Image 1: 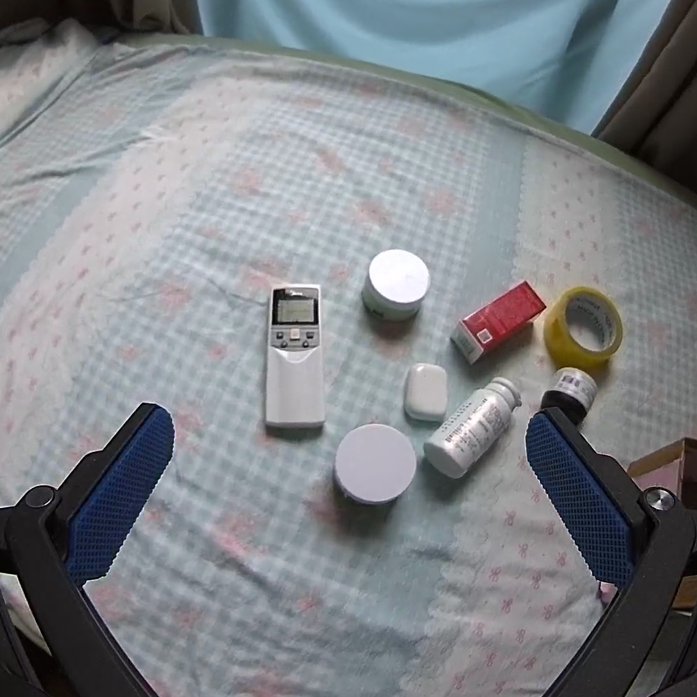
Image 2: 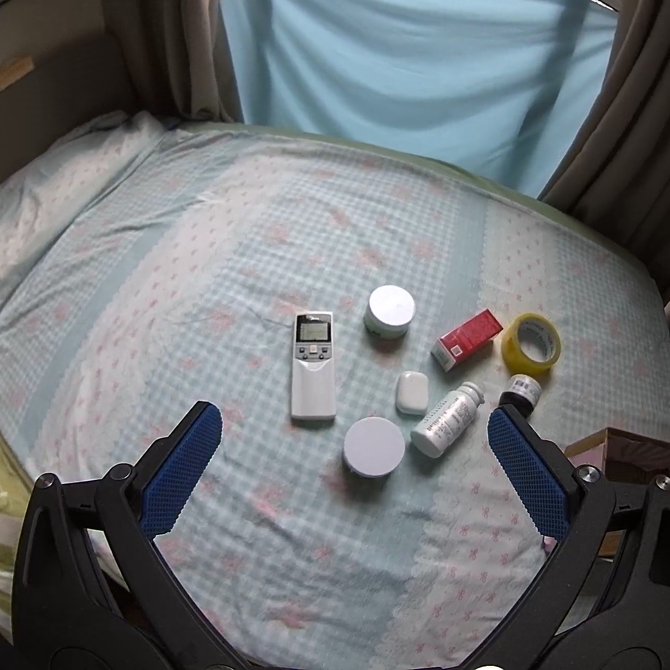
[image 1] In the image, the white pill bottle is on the right.
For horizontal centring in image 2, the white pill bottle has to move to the left.
